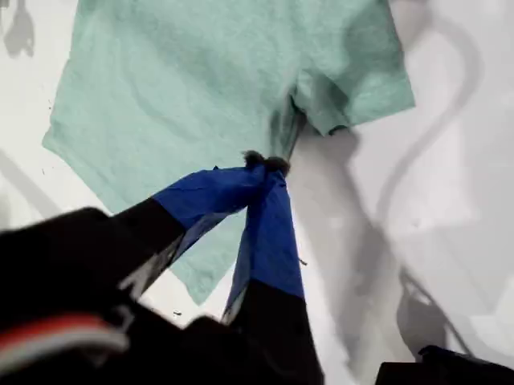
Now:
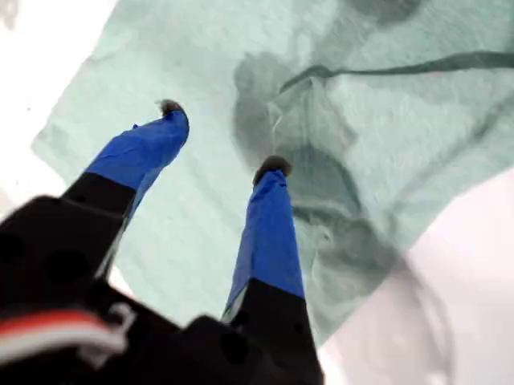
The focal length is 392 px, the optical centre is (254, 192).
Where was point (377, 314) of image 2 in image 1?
[305, 182]
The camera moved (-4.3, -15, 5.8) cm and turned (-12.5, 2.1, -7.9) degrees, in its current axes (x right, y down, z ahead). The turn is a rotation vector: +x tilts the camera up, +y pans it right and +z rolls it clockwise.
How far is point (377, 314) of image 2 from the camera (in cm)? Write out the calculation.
Match in image 1: (305, 182)
Lens distortion: small
With the camera's turn undone = (305, 182) rotated by (12.5, -2.1, 7.9) degrees = (299, 101)
Parallax in y = 101 − 314 = -213 px
Pixels from centre = 101 − 192 = -91 px
Depth = (focal length × move down − pixels from centre × move ahead) / parallax = (392 × (-15) − (-91) × 5.8) / (-213) = (-5880 − (-527.8)) / (-213) = -5352.2 / (-213) = 25.1 cm
